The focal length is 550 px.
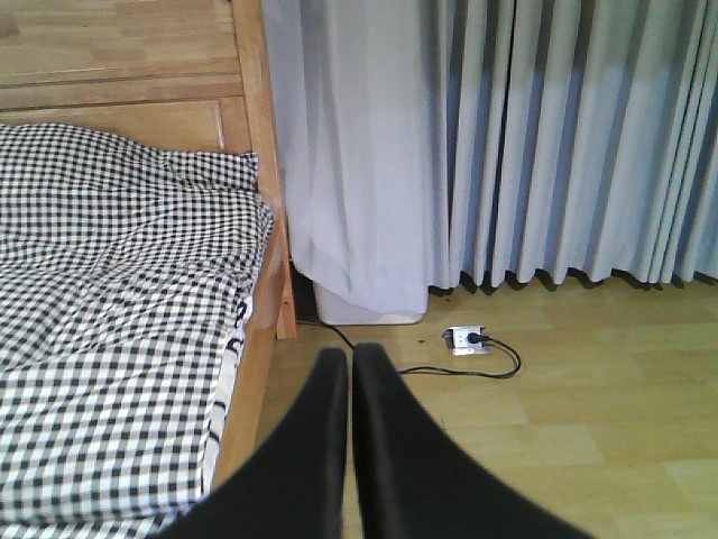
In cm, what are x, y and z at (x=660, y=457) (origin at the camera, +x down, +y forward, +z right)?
(47.2, 126.0, 70.1)

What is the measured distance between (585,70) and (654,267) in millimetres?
700

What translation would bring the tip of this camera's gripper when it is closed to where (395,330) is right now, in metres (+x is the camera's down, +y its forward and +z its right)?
(0.232, 1.609, 0.151)

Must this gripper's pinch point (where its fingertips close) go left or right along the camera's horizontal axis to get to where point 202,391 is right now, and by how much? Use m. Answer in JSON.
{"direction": "left", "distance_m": 0.187}

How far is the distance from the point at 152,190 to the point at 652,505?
127.3 centimetres

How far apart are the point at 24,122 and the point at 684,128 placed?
5.842ft

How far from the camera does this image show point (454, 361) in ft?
5.206

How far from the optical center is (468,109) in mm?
1600

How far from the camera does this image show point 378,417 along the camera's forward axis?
0.089m

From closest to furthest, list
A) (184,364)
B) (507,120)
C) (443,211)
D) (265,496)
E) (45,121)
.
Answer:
(265,496)
(184,364)
(45,121)
(507,120)
(443,211)

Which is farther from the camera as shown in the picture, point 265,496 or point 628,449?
point 628,449

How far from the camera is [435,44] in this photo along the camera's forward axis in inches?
59.84

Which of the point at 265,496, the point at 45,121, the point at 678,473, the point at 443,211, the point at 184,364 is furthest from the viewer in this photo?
the point at 443,211

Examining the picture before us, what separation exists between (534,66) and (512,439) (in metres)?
1.011

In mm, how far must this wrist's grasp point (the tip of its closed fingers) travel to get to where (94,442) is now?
626

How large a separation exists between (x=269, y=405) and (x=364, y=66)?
3.017 ft

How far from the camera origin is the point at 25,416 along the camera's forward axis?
2.173ft

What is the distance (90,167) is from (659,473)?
1426mm

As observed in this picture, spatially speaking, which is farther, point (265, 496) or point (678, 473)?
point (678, 473)

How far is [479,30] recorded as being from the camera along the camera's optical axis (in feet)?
4.966

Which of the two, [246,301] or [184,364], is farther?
[246,301]

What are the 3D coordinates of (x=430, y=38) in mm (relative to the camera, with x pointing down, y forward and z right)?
(-562, 1517, 226)

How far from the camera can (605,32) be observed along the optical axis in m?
1.507

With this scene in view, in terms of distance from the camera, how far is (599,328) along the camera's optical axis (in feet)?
5.546

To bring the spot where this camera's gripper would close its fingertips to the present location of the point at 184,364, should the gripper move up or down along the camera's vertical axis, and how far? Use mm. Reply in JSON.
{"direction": "down", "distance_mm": 128}

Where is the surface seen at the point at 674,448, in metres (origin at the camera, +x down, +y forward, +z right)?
(0.459, 1.278, 0.745)

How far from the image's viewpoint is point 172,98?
54.68 inches
